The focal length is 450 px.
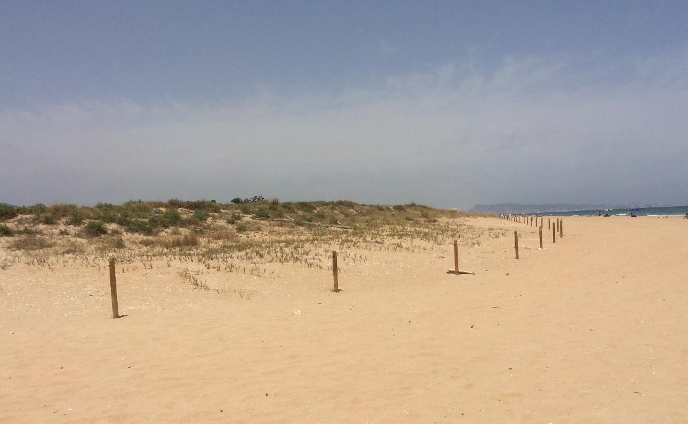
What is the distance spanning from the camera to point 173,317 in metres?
12.0

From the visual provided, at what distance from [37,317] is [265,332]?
655cm

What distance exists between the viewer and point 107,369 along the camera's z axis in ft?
27.2

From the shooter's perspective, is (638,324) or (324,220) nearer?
(638,324)

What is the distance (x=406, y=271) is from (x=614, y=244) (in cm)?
1699

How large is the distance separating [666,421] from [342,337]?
19.1 feet

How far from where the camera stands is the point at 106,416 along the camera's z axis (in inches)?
254

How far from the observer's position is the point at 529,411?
6148 millimetres

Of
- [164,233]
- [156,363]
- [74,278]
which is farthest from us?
[164,233]

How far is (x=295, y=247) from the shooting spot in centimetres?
2143

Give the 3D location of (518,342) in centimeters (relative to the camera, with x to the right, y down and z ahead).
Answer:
(352, 264, 919)

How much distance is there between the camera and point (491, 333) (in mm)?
9896

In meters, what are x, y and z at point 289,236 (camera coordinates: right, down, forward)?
(-3.30, 1.51, 27.38)

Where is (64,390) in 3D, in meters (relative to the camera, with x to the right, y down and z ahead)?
(-4.58, 2.92, 7.38)

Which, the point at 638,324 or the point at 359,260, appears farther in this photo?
the point at 359,260

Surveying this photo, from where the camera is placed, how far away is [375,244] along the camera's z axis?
2389 cm

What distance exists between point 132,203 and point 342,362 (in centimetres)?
2831

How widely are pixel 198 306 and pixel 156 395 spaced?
618cm

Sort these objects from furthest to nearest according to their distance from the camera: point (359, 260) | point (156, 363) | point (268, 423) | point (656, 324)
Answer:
point (359, 260) → point (656, 324) → point (156, 363) → point (268, 423)

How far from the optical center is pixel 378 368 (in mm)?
8005

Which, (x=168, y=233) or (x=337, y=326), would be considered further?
(x=168, y=233)

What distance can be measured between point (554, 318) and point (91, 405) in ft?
32.1

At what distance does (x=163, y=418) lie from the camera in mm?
6369
